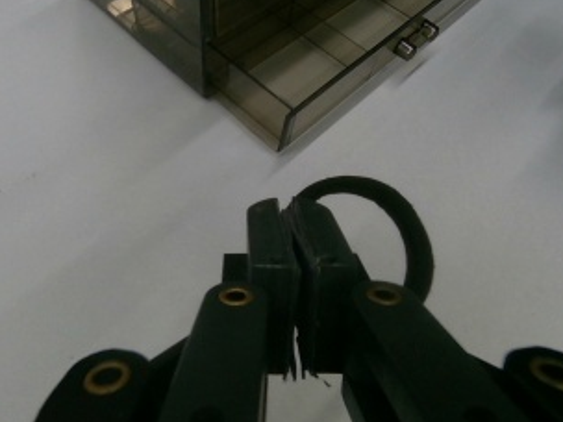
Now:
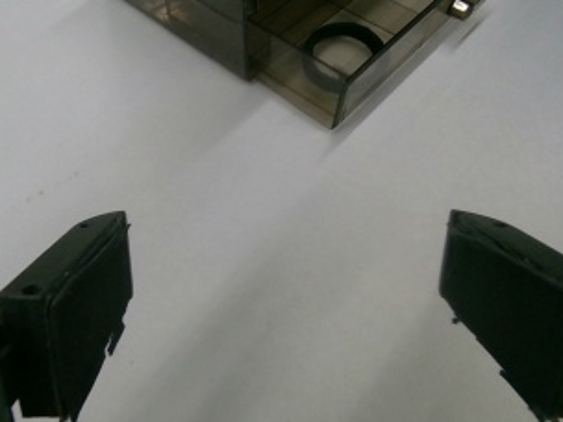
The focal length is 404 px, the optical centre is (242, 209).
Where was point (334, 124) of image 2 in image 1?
[279, 148]
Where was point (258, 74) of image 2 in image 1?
[216, 93]
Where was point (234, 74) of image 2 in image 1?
[193, 91]
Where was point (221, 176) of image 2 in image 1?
[171, 188]
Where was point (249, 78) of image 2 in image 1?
[206, 96]
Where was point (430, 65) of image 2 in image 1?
[375, 98]
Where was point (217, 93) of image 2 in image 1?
[176, 107]
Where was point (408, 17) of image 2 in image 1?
[357, 53]
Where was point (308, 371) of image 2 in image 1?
hidden
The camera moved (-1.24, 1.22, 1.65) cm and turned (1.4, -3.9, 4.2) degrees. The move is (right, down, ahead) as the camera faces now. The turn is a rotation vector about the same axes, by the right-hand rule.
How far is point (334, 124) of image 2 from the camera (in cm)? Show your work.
Match in image 1: (279, 148)
Lens distortion: small
With the camera's turn undone = (279, 148) rotated by (-1.4, 3.9, -4.2) degrees = (302, 154)
Parallax in x = 302 − 334 = -32 px
Pixels from centre = 302 − 242 = 60 px
Depth = (focal length × move right − pixels from centre × move ahead) ÷ parallax = (404 × (-1.24) − 60 × 1.65) ÷ (-32) = (-500.96 − 99) ÷ (-32) = -599.96 ÷ (-32) = 18.7 cm
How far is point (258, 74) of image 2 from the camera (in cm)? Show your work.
Match in image 1: (216, 93)
Lens distortion: small
With the camera's turn undone = (216, 93) rotated by (-1.4, 3.9, -4.2) degrees = (236, 105)
Parallax in y = 105 − 74 = 31 px
Pixels from centre = 105 − 209 = -104 px
Depth = (focal length × move down − pixels from centre × move ahead) ÷ parallax = (404 × 1.22 − (-104) × 1.65) ÷ 31 = (492.88 − (-171.6)) ÷ 31 = 664.48 ÷ 31 = 21.4 cm
